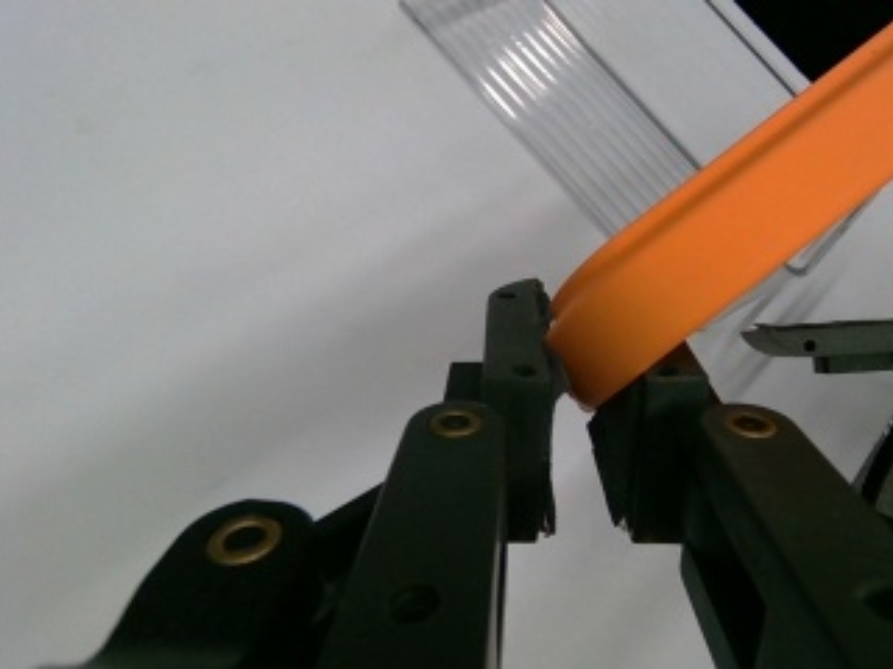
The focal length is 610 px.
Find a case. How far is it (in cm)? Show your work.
Position in the image: (802, 179)
Opposite edges: (755, 130), (830, 227)
Size in pixels = sqrt((830 - 755)^2 + (227 - 130)^2) = 123 px
Physical size: about 1.8 cm
Distance from the camera = focal length * physical size / size in pixels = 610 * 1.8 / 123 = 8.9 cm
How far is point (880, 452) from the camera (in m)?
0.357
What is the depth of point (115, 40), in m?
0.271
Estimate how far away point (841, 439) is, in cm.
33.6
